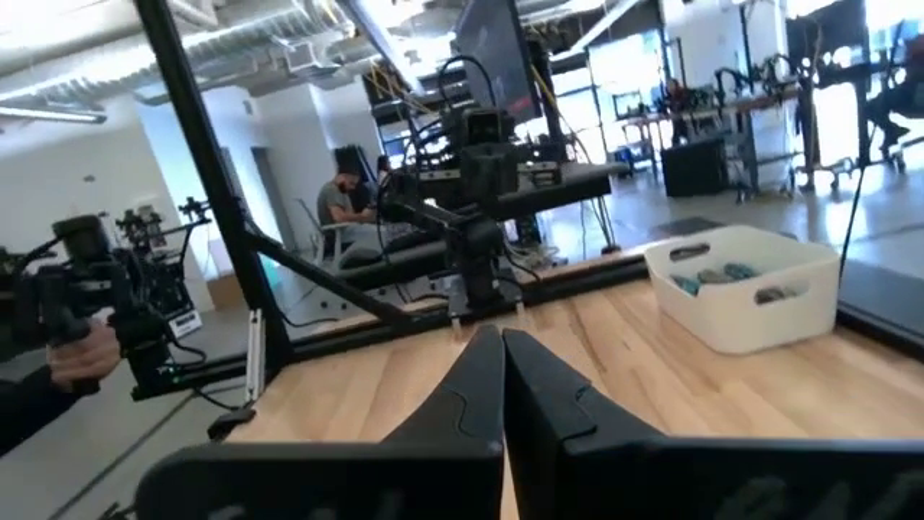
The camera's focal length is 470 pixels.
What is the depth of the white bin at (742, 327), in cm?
49.1
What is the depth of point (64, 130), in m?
4.080
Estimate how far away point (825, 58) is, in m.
3.568
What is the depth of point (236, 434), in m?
0.596
